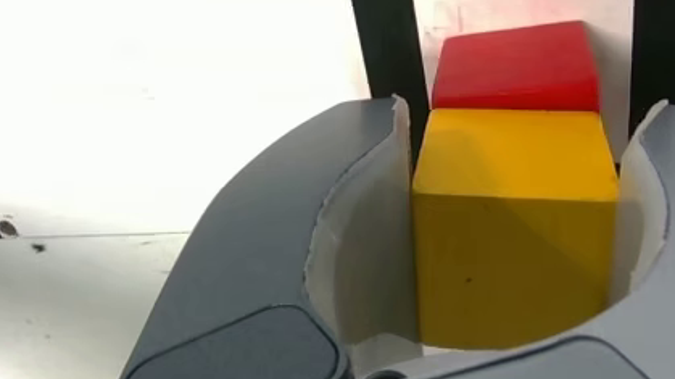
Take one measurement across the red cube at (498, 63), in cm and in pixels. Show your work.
Real size ~ 4.1 cm
Edge pixels: (438, 62), (596, 67)
Size in the image = sqrt((596 - 438)**2 + (67 - 62)**2) = 158 px
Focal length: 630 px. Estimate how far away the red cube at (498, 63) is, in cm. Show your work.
Distance from the camera = focal length * real size / size in the image = 630 * 4.1 / 158 = 16.3 cm
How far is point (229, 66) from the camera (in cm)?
20.1
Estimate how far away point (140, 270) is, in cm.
26.1
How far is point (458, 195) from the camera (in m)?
0.12
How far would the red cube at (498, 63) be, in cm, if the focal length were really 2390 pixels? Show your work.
Distance from the camera = focal length * real size / size in the image = 2390 * 4.1 / 158 = 62.0 cm
